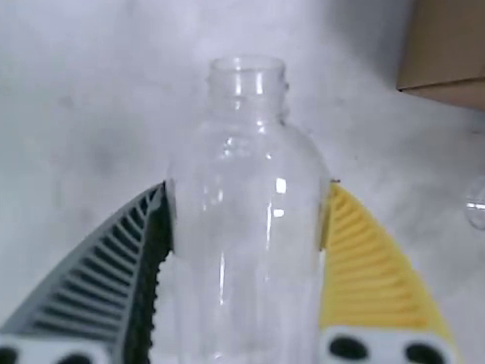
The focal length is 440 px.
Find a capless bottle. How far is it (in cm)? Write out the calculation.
Location: (248, 139)
Endpoints: (177, 209), (321, 209)
Span in the image = 321 - 177 = 144 px
Physical span ≈ 4.3 cm
Distance from the camera = focal length · physical span / span in the image = 440 · 4.3 / 144 = 13.1 cm
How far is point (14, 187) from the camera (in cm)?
15.3
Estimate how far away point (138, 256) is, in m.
0.098
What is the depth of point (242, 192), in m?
0.130
